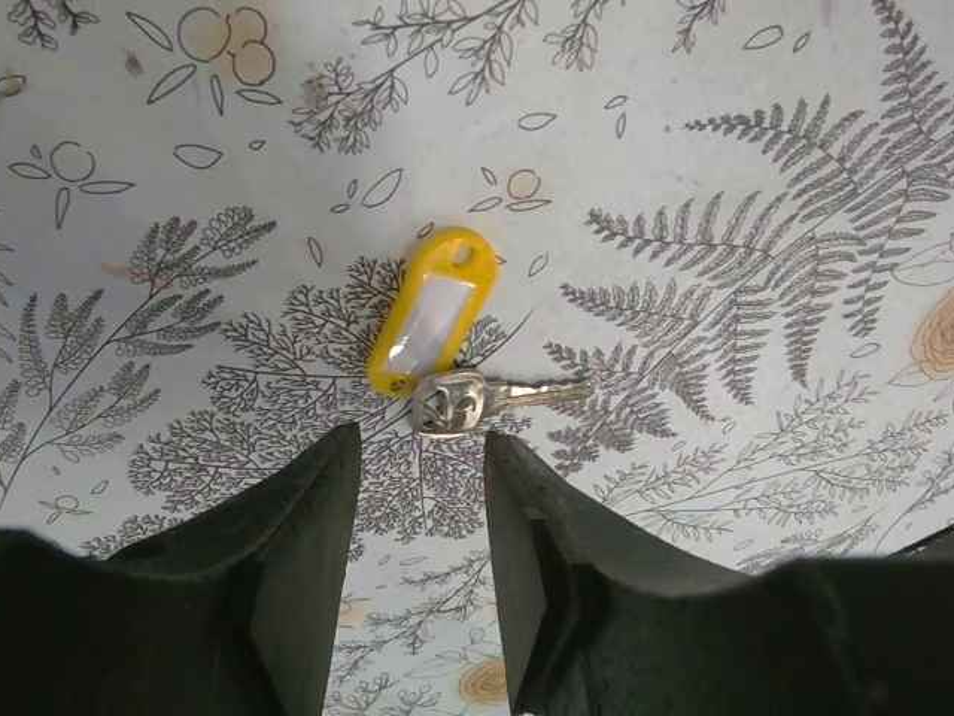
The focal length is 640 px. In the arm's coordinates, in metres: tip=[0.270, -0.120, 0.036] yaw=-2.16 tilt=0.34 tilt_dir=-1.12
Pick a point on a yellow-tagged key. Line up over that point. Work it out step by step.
Yellow-tagged key: pixel (452, 275)
Spot straight below the gripper: (401, 384)
Gap right in the picture ≈ 0.013 m
Gap up in the picture ≈ 0.031 m
Picture right, in the arm's axes = (cos(yaw), sin(yaw)) = (cos(-2.16), sin(-2.16)) = (-0.556, -0.831)
Picture up, in the arm's axes = (-sin(yaw), cos(yaw)) = (0.831, -0.556)
Move = gap right × picture right + gap up × picture up = 0.013 × (-0.556, -0.831) + 0.031 × (0.831, -0.556) = (0.019, -0.028) m
Target = tip + move = (0.270, -0.120) + (0.019, -0.028) = (0.289, -0.148) m
Distance to move = √(0.019² + (-0.028)²) = 0.034 m
Lined up before the move (within 0.02 m)? 0.034 ≥ 0.02, so no
